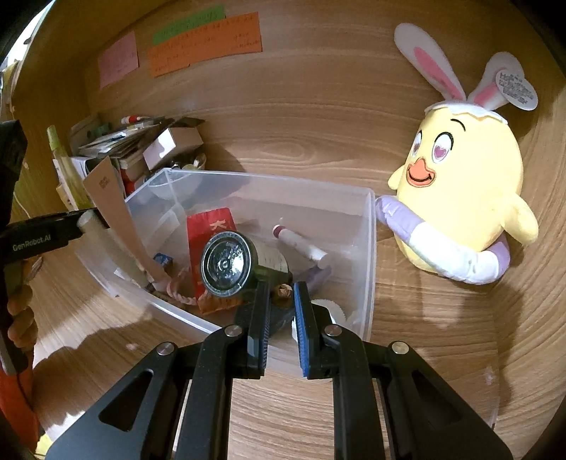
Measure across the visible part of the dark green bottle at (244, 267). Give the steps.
Actual size ≈ 3.4 cm
Endpoints: (236, 232), (249, 289)
Apparent size = sqrt((249 - 236)^2 + (289 - 232)^2) = 58 px
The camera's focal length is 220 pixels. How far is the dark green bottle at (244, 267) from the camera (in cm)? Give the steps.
Distance from the camera = focal length * actual size / apparent size = 220 * 3.4 / 58 = 12.9 cm
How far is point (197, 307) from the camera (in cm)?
18.7
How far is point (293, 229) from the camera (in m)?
0.257
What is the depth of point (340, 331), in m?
0.075
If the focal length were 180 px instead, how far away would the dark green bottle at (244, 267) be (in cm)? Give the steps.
Distance from the camera = focal length * actual size / apparent size = 180 * 3.4 / 58 = 10.6 cm
